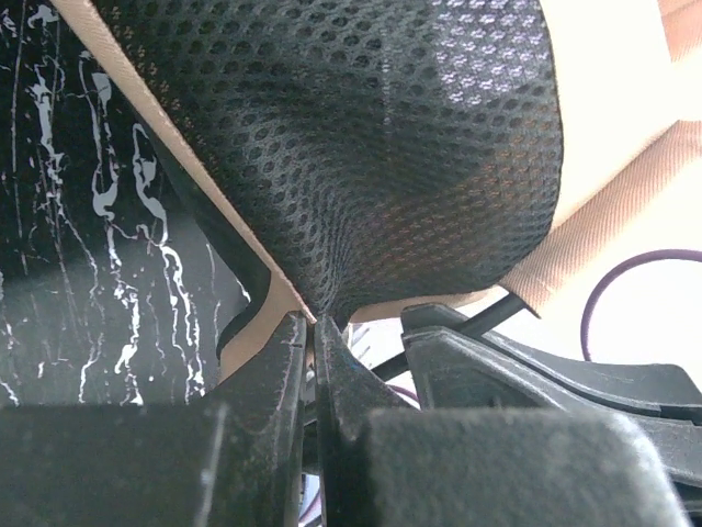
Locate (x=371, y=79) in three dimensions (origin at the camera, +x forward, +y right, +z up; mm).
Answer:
(123, 5, 47)

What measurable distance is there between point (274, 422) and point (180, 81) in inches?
3.43

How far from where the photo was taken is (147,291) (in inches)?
12.86

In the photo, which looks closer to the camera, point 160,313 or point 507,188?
point 507,188

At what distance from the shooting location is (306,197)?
136 mm

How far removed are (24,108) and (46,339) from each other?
0.421 ft

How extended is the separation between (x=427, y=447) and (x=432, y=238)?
125 mm

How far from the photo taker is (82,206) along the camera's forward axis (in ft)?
0.915

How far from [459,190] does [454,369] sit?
0.054 metres

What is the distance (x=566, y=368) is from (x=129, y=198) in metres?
0.280

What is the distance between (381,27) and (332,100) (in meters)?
0.021

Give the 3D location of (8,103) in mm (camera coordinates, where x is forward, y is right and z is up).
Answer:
(237, -181, 85)

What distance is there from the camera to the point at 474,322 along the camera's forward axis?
15.4 centimetres

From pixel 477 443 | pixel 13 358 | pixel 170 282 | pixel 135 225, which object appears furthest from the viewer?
pixel 170 282

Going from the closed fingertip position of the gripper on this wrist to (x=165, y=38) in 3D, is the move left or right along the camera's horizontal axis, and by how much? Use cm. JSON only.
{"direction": "left", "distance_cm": 3.0}

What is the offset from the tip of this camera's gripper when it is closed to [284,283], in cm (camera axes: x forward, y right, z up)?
(0.0, -0.8, 1.3)

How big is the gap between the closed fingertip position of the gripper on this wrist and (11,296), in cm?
18.6

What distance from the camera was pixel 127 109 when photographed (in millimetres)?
316

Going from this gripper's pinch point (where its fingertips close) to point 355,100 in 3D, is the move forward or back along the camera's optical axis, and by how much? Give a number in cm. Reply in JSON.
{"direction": "back", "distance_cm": 2.4}

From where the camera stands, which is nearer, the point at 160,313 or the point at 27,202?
the point at 27,202

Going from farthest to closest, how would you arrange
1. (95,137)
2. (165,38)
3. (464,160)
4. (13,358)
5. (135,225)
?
(135,225) > (95,137) > (13,358) > (464,160) > (165,38)

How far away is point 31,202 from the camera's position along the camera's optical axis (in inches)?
9.74

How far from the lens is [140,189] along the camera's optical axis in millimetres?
325

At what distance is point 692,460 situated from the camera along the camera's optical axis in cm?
15.9

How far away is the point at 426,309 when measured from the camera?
0.497 feet

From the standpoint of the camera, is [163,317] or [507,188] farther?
[163,317]

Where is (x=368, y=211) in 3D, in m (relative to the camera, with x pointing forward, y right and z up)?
(0.148, 0.005, 0.016)
